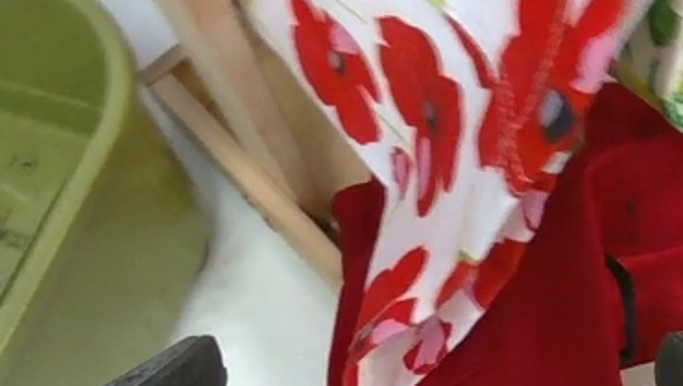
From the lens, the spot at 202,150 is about 53 centimeters away.
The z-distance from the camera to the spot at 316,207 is 46 centimeters.
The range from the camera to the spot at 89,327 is 38 centimeters.
